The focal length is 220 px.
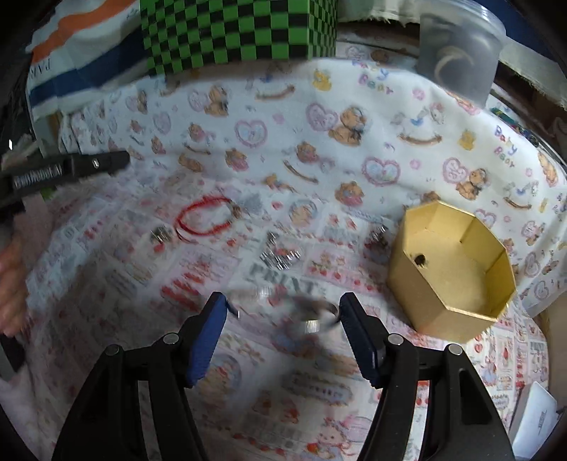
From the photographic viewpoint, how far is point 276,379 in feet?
0.366

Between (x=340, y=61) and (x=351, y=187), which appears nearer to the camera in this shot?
(x=340, y=61)

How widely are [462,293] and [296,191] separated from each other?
7.84 inches

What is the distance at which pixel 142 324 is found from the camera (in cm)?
12.8

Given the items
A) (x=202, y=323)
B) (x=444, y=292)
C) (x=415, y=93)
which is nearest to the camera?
(x=202, y=323)

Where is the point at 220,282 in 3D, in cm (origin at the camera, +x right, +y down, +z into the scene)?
(-4.8, 3.3, 15.8)

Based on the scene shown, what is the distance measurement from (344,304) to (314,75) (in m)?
0.167

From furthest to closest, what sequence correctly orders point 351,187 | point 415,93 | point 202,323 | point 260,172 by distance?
point 260,172 > point 351,187 > point 415,93 > point 202,323

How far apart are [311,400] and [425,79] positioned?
241 millimetres

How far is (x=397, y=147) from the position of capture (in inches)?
6.10

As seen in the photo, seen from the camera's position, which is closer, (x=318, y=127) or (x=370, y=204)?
(x=318, y=127)

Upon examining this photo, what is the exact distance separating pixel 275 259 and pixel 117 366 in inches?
5.41

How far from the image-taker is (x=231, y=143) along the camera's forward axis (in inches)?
8.44

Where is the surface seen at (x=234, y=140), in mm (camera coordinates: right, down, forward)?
(-52, -105, 210)

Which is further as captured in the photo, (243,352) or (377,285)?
(377,285)

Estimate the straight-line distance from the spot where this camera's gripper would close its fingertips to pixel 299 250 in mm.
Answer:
59

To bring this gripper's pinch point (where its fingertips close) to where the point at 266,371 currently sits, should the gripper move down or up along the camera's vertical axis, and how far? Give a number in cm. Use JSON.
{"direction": "down", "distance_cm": 4.4}

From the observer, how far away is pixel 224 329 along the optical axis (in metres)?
0.133

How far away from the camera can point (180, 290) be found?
0.496ft

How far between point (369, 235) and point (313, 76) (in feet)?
0.487

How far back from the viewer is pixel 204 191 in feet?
0.750

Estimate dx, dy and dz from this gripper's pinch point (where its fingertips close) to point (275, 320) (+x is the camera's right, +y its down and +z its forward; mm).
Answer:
(-6, 18, 10)

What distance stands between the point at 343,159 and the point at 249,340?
0.167m

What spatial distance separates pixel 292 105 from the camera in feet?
0.537

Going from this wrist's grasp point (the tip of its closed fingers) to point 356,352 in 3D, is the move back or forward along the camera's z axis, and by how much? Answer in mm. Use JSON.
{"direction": "back", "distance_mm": 46}

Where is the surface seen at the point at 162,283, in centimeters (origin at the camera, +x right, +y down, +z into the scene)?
(-9.7, 3.6, 15.3)

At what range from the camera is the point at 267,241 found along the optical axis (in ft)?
0.612
